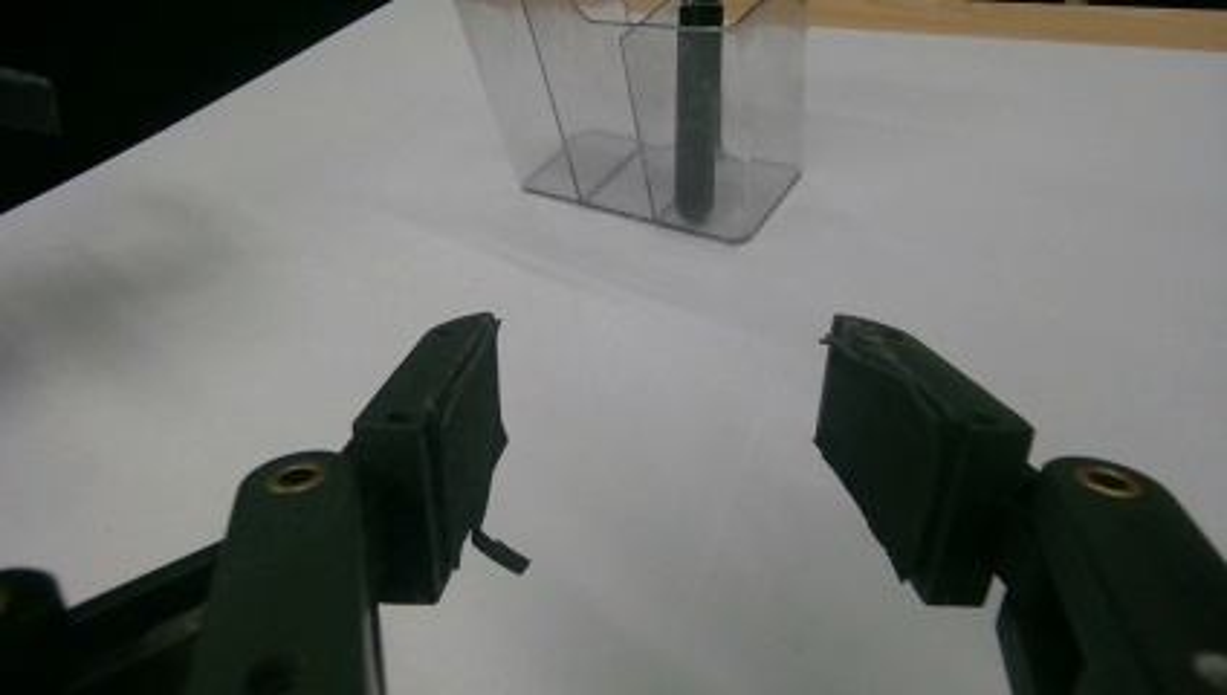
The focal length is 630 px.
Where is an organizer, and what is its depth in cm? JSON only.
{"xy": [646, 94], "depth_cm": 22.3}
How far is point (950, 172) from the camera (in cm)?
25.9
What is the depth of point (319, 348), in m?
0.263
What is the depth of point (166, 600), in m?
0.063
